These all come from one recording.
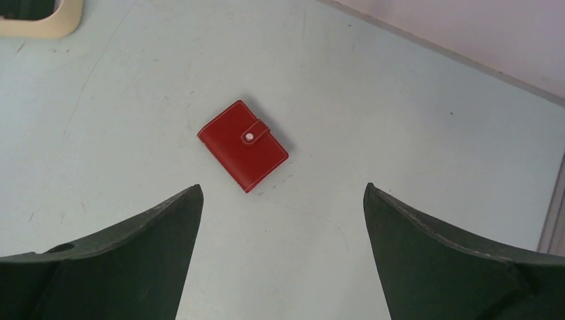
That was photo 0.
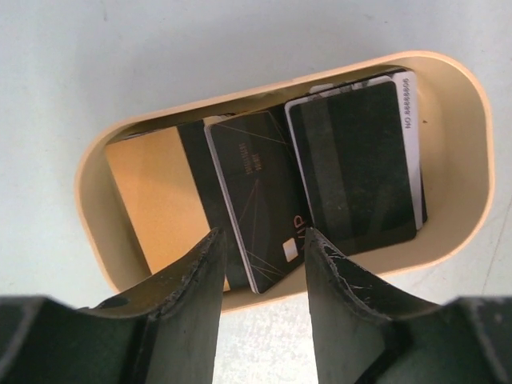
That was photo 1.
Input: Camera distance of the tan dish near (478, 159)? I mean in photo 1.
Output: 0.16 m
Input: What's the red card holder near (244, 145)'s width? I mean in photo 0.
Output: 0.10 m
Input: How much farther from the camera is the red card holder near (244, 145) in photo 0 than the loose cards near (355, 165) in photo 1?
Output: 0.20 m
